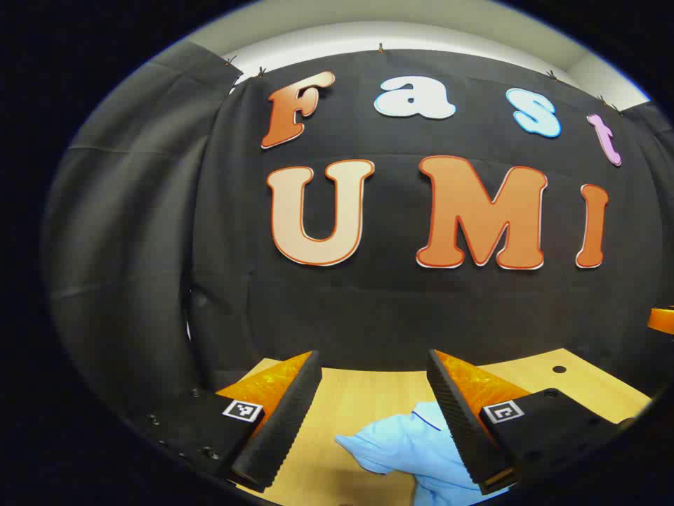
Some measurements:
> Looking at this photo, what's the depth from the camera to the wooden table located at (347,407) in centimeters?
The wooden table located at (347,407) appears at a camera distance of 41.7 cm.
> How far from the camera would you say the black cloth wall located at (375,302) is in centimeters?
From the lens, the black cloth wall located at (375,302) is about 56.1 cm away.
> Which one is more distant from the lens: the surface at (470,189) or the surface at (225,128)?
Checking the surface at (470,189) against the surface at (225,128), the farther from the camera turns out to be the surface at (225,128).
